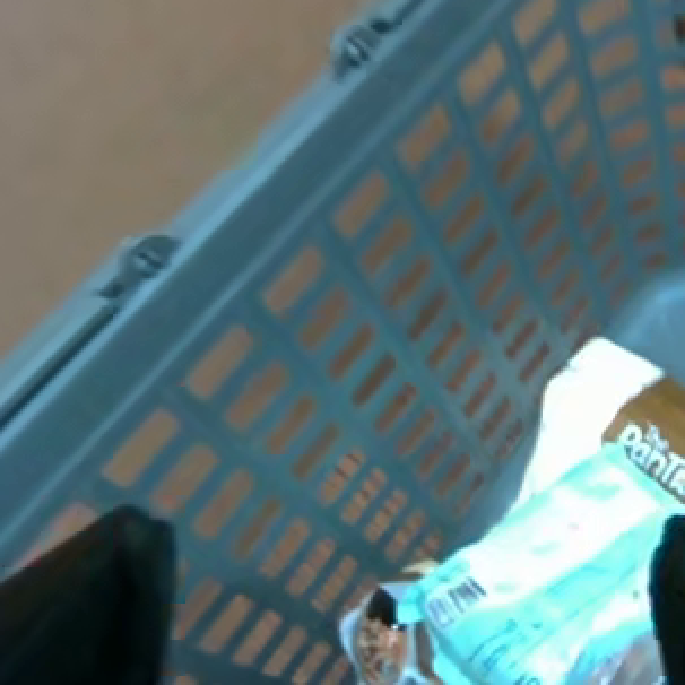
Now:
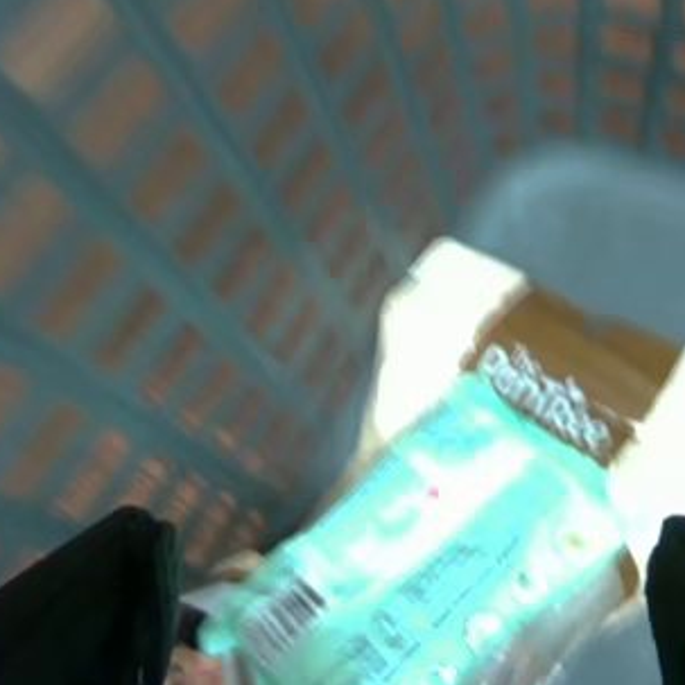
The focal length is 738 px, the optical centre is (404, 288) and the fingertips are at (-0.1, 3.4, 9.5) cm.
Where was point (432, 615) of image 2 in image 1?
[566, 611]
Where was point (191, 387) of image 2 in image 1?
[406, 429]
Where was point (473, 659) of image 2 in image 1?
[594, 645]
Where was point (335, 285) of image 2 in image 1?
[511, 367]
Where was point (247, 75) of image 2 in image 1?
[463, 219]
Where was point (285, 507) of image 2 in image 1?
[461, 529]
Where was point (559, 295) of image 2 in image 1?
out of view
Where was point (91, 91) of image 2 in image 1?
[372, 232]
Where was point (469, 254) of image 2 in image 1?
[618, 351]
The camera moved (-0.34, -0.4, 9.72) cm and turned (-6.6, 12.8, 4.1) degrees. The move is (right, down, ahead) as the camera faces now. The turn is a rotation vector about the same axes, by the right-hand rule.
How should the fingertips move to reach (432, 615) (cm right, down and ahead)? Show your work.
Same point in image 1: (566, 611)
Lens distortion: small
Without the rotation = (566, 611) rotated by (6.6, -12.8, -4.1) degrees = (414, 501)
Parallax in y = 501 - 615 = -114 px
Pixels from centre = 501 - 288 = 213 px
Depth = (focal length * move down - pixels from centre * move ahead) / parallax = (738 * (-0.4) - 213 * 9.72) / (-114) = (-295.2 - 2070.36) / (-114) = -2365.56 / (-114) = 20.8 cm
Right of the camera = (x - centre x) * depth / focal length = (432 - 404) * 20.8 / 738 = 0.8 cm
Down from the camera = (y - centre y) * depth / focal length = (615 - 288) * 20.8 / 738 = 9.2 cm
Offset = (right, down, depth) - fingertips = (0.8, 9.2, 20.8) - (-0.1, 3.4, 9.5) = (0.9, 5.8, 11.3) cm
Is that point where the fingertips would close? no
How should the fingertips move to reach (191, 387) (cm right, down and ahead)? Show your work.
Same point in image 1: (406, 429)
Lens distortion: small
Without the rotation = (406, 429) rotated by (6.6, -12.8, -4.1) degrees = (247, 350)
Parallax in x = 247 - 191 = 56 px
Pixels from centre = 247 - 404 = -157 px
Depth = (focal length * move right - pixels from centre * move ahead) / parallax = (738 * (-0.34) - (-157) * 9.72) / 56 = (-250.92 - (-1526.04)) / 56 = 1275.12 / 56 = 22.8 cm
Right of the camera = (x - centre x) * depth / focal length = (191 - 404) * 22.8 / 738 = -6.6 cm
Down from the camera = (y - centre y) * depth / focal length = (387 - 288) * 22.8 / 738 = 3.1 cm
Offset = (right, down, depth) - fingertips = (-6.6, 3.1, 22.8) - (-0.1, 3.4, 9.5) = (-6.5, -0.3, 13.3) cm
Is that point where the fingertips would close? no
